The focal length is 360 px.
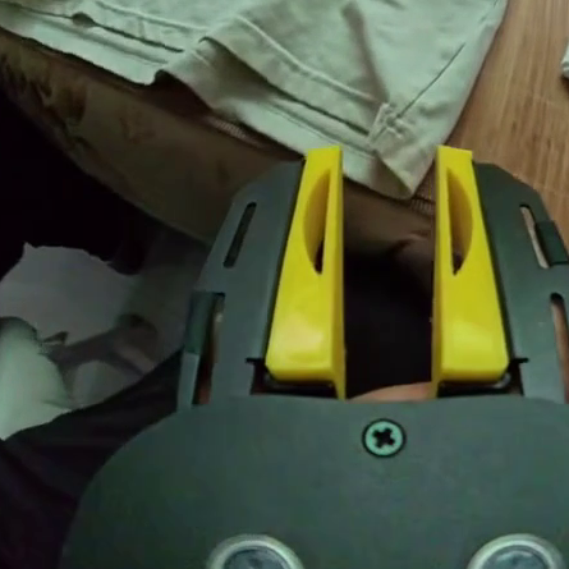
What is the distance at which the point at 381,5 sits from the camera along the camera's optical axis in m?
0.185

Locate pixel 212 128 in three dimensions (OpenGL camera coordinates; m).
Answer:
(-0.048, 0.091, -0.208)

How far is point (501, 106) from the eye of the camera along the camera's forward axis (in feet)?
0.578

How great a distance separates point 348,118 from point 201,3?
0.501 feet

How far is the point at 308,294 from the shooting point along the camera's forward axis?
0.079m

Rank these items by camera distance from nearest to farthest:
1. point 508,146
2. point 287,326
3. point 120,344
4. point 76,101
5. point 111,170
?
point 287,326 < point 508,146 < point 76,101 < point 111,170 < point 120,344

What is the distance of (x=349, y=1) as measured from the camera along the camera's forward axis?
189mm

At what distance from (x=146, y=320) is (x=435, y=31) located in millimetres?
761

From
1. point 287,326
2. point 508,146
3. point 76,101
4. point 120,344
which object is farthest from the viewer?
point 120,344

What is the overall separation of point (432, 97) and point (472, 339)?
6.69 inches

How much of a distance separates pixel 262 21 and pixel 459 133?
14.7cm

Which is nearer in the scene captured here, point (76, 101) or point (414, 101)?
point (414, 101)

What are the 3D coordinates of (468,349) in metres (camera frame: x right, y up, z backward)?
(0.034, -0.014, -0.063)

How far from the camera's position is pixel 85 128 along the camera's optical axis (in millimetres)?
265

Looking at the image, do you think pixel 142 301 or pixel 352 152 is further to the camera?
pixel 142 301

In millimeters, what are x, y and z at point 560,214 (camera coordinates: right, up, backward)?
(163, 33, -168)

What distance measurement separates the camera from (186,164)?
23.5 centimetres

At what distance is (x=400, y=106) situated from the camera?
17.8cm

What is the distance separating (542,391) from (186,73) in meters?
0.225

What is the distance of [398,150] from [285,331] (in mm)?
146

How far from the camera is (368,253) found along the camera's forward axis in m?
0.222

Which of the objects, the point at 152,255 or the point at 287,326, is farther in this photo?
the point at 152,255

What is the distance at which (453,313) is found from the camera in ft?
0.224
